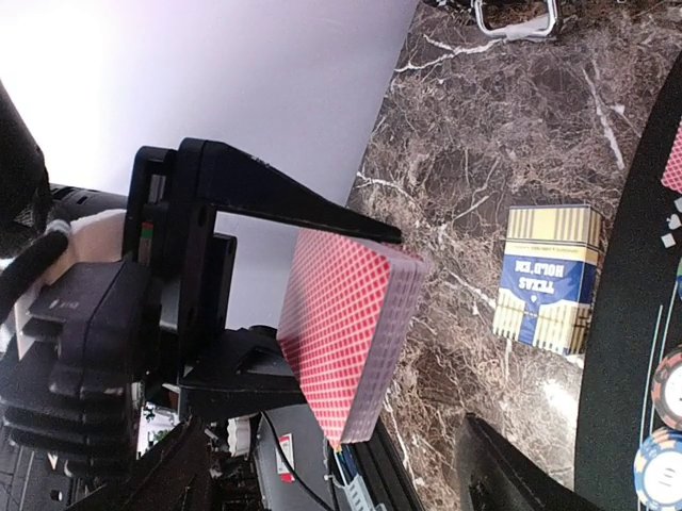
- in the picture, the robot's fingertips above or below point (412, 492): above
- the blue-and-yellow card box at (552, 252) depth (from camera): 20 centimeters
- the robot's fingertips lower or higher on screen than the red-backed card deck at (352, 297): lower
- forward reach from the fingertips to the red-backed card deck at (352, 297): 3 centimeters
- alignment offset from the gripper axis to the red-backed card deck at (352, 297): 1 centimeter right / 3 centimeters up
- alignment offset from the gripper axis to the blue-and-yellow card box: 14 centimeters right / 0 centimeters up
